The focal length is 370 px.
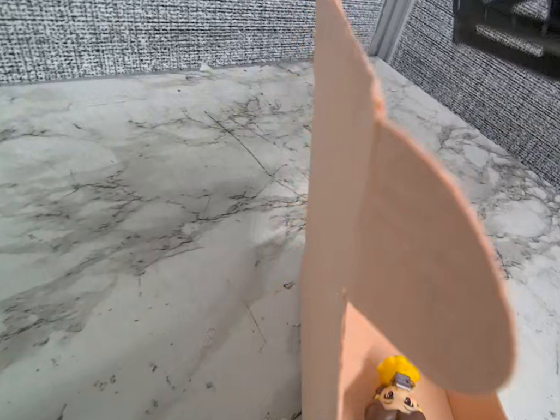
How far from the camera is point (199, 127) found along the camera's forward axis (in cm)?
38.2

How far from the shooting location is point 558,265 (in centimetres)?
35.5

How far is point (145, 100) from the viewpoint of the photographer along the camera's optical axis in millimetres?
392

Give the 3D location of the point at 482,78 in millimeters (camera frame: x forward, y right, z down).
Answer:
(584, 342, -205)

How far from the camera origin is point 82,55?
0.417 metres

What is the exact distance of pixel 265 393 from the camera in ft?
0.677

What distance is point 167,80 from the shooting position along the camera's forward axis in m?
0.428

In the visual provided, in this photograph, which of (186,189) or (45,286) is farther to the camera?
(186,189)

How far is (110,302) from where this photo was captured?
23.3cm

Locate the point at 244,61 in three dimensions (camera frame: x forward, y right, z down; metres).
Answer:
(0.542, -0.044, -0.194)

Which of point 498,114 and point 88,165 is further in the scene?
point 498,114

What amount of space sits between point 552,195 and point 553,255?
0.134m

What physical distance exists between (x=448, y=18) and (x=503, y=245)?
42.5cm

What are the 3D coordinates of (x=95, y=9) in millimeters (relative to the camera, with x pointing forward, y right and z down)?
(404, -178, -184)

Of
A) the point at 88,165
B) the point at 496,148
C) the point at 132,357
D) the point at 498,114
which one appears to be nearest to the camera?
the point at 132,357

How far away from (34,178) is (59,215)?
40 mm

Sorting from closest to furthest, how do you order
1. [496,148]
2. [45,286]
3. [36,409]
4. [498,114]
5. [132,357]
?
[36,409]
[132,357]
[45,286]
[496,148]
[498,114]

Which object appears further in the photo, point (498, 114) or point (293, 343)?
point (498, 114)

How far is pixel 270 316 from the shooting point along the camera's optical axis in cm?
24.1

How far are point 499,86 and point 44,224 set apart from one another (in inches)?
24.72

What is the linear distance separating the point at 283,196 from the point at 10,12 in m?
0.282

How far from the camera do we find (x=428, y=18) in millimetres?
633

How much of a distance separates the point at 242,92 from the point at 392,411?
14.27 inches
